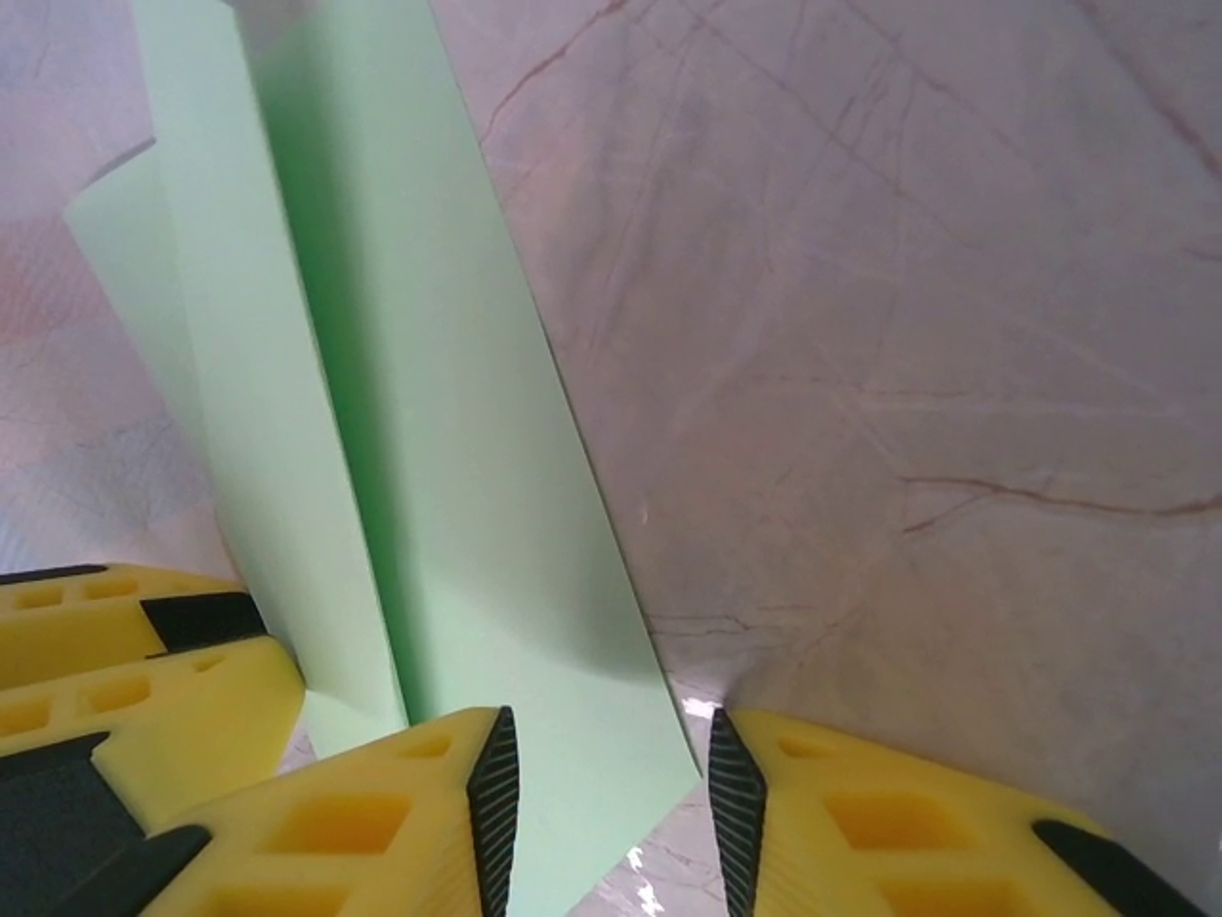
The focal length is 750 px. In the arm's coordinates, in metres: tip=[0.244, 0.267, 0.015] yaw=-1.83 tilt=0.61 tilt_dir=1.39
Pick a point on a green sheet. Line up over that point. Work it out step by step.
Green sheet: pixel (499, 568)
Spot straight below the gripper: (647, 704)
Gap right in the picture ≈ -0.024 m
Gap up in the picture ≈ 0.012 m
Picture right, in the arm's axes = (cos(yaw), sin(yaw)) = (cos(-1.83), sin(-1.83)) = (-0.256, -0.967)
Picture up, in the arm's axes = (-sin(yaw), cos(yaw)) = (0.967, -0.256)
Move = gap right × picture right + gap up × picture up = -0.024 × (-0.256, -0.967) + 0.012 × (0.967, -0.256) = (0.018, 0.020) m
Target = tip + move = (0.244, 0.267) + (0.018, 0.020) = (0.262, 0.287) m
Distance to move = √(0.018² + 0.020²) = 0.027 m
Lined up to begin with (within 0.02 m)? 0.027 ≥ 0.02, so no
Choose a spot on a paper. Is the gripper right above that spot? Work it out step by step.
Paper: pixel (260, 421)
Spot straight below the gripper: (647, 704)
Gap right in the picture ≈ -0.073 m
Gap up in the picture ≈ 0.023 m
Picture right, in the arm's axes = (cos(yaw), sin(yaw)) = (cos(-1.83), sin(-1.83)) = (-0.256, -0.967)
Picture up, in the arm's axes = (-sin(yaw), cos(yaw)) = (0.967, -0.256)
Move = gap right × picture right + gap up × picture up = -0.073 × (-0.256, -0.967) + 0.023 × (0.967, -0.256) = (0.041, 0.065) m
Target = tip + move = (0.244, 0.267) + (0.041, 0.065) = (0.285, 0.332) m
Distance to move = √(0.041² + 0.065²) = 0.077 m
Lined up (within 0.02 m)? 0.077 ≥ 0.02, so no
